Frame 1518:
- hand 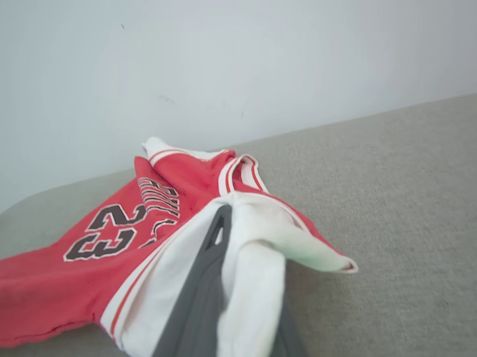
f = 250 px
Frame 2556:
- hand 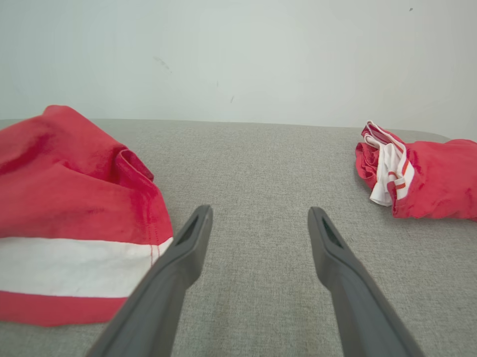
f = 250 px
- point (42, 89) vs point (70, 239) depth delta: 517 mm
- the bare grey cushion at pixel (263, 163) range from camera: 302 mm
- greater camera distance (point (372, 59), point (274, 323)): point (372, 59)
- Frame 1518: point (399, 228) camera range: 186 mm
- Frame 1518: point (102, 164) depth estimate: 725 mm
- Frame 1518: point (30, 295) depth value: 177 mm
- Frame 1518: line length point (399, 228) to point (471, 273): 49 mm
